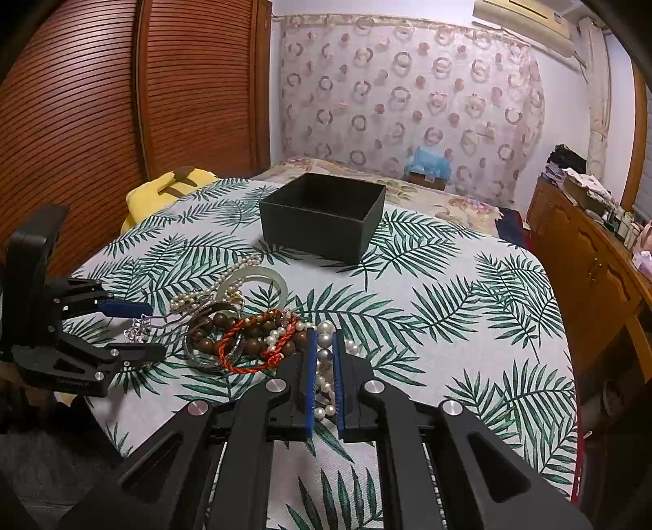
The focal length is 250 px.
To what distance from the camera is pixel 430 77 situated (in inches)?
54.53

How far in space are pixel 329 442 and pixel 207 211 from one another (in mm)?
398

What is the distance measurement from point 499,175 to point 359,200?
1.972m

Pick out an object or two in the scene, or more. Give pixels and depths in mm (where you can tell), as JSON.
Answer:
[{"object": "bed", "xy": [428, 200], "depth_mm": 1172}, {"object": "pearls", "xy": [325, 353]}]

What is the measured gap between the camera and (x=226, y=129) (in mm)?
1060

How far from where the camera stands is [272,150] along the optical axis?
222.9cm

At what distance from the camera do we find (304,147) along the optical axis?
2.160 m

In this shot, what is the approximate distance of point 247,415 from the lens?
6.3cm

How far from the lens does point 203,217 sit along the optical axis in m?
0.379

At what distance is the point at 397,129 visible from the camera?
1.765 metres

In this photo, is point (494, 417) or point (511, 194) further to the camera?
point (511, 194)

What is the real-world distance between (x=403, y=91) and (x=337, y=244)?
2.023 meters

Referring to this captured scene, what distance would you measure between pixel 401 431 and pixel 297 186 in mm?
346

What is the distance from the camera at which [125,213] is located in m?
0.733

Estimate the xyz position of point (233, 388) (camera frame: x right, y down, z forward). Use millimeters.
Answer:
(-69, 85, 167)

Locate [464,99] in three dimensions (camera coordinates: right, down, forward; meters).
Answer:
(1.099, -1.382, 1.378)

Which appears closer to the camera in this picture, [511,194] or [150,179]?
[150,179]

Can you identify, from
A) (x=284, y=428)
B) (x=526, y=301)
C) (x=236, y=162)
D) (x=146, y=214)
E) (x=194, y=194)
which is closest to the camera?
(x=284, y=428)
